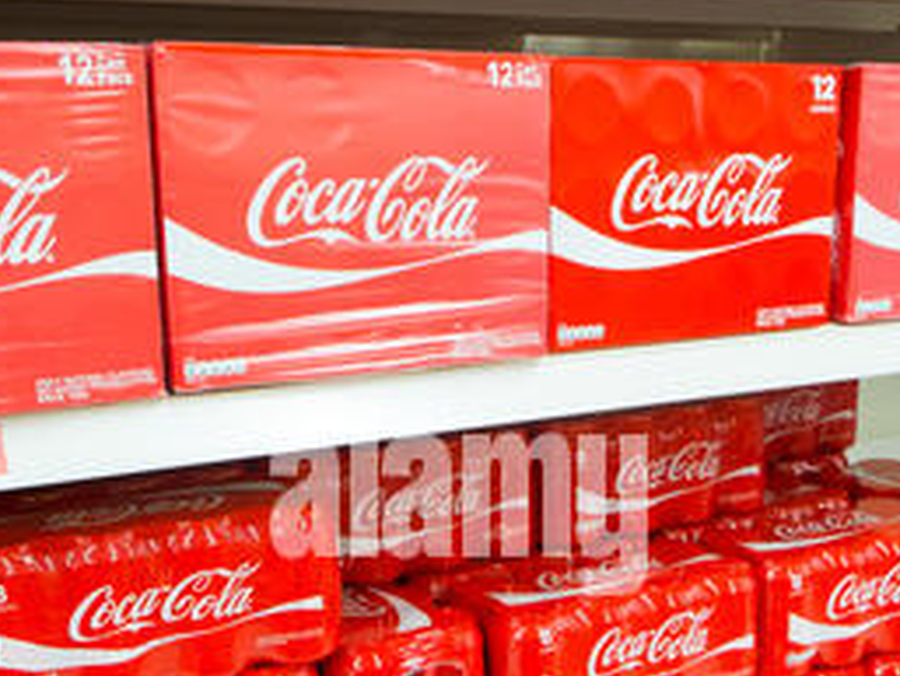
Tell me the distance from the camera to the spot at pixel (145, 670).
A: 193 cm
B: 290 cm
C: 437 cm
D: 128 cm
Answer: D: 128 cm
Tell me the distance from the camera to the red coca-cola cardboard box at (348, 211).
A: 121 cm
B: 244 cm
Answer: A: 121 cm
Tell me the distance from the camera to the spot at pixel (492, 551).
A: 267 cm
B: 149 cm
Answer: B: 149 cm
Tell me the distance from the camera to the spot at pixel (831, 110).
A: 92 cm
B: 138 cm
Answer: B: 138 cm
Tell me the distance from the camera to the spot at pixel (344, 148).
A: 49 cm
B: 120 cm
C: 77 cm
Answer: B: 120 cm
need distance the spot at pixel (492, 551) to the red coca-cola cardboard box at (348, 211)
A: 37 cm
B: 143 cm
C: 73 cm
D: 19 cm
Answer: A: 37 cm
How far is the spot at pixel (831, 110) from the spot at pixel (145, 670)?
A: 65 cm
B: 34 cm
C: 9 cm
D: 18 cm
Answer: A: 65 cm
